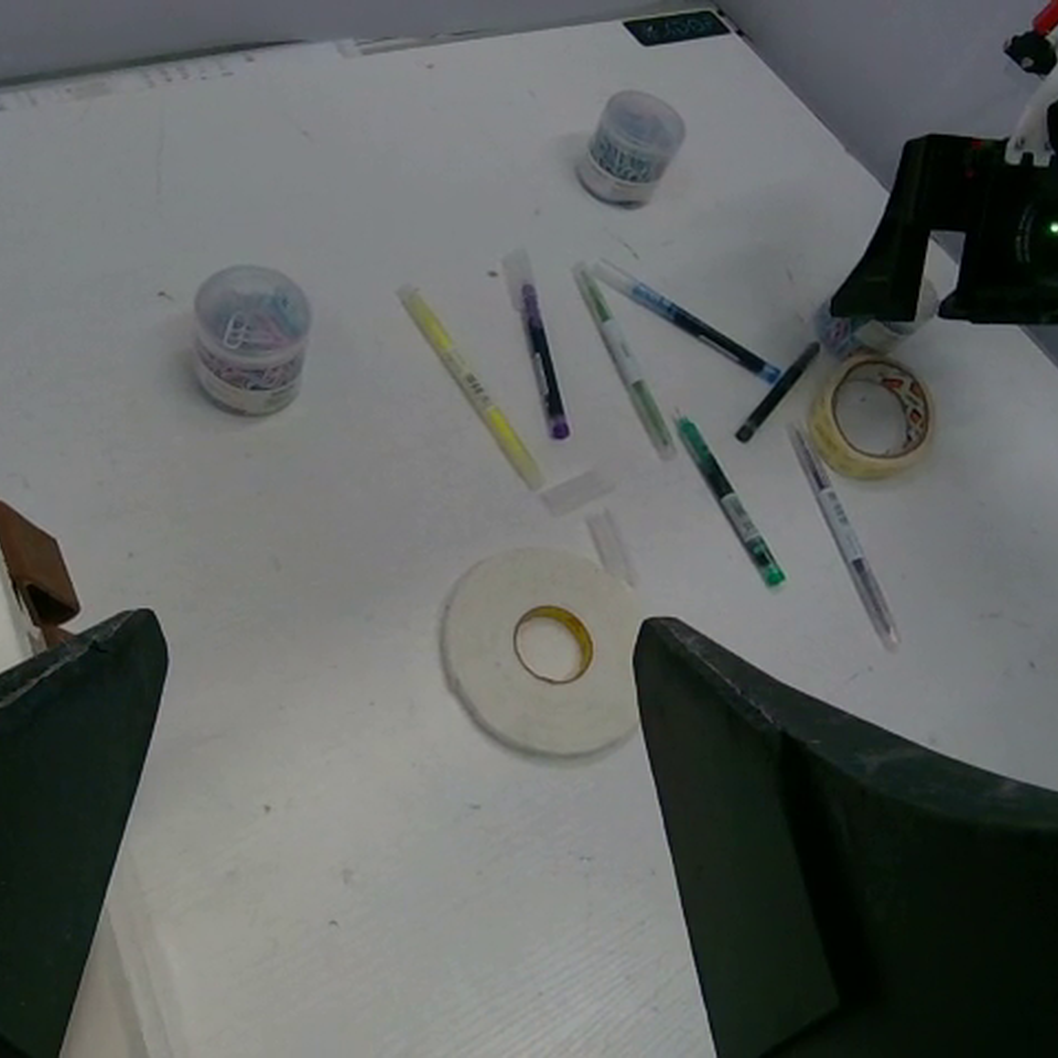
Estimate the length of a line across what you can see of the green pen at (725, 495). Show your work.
Actual span ≈ 12.2 cm
Opposite edges: (676, 412), (778, 585)
Apparent span = √((778 − 676)² + (585 − 412)²) = 201 px
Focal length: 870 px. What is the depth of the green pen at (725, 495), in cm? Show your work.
Depth = focal length × actual span ÷ apparent span = 870 × 12.2 ÷ 201 = 52.8 cm
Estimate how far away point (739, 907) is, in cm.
10.0
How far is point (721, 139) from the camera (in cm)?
69.0
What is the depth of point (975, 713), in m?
0.488
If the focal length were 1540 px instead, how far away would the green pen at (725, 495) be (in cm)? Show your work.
Depth = focal length × actual span ÷ apparent span = 1540 × 12.2 ÷ 201 = 93.5 cm
